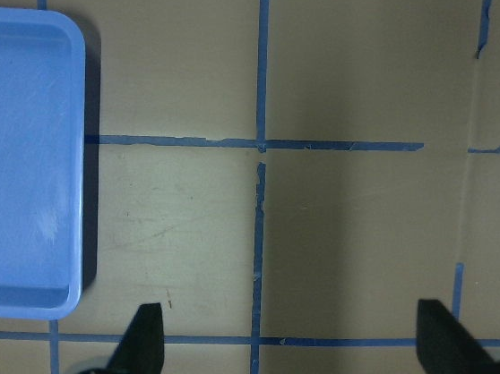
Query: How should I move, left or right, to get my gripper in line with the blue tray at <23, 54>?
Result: left
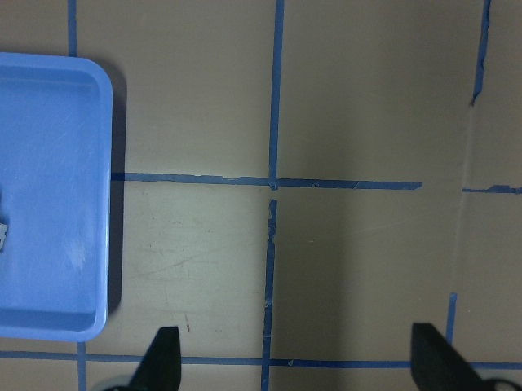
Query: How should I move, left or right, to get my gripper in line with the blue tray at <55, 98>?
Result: left
